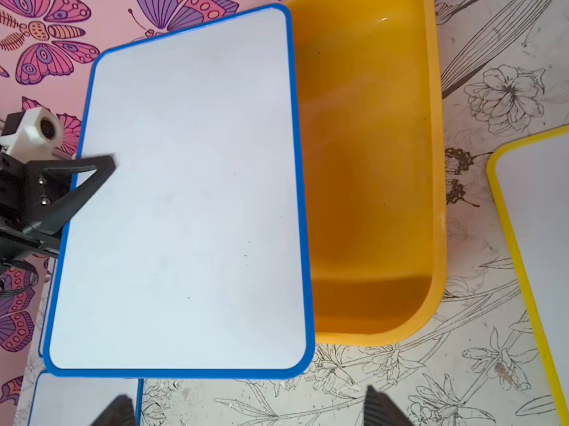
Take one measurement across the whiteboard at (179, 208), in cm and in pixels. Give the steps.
Real size ≈ 29.1 cm
Edge pixels: (179, 32), (179, 376)
Size in the image = 376 − 32 = 344 px
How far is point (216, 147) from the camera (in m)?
0.268
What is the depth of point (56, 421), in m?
0.536
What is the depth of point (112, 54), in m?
0.345
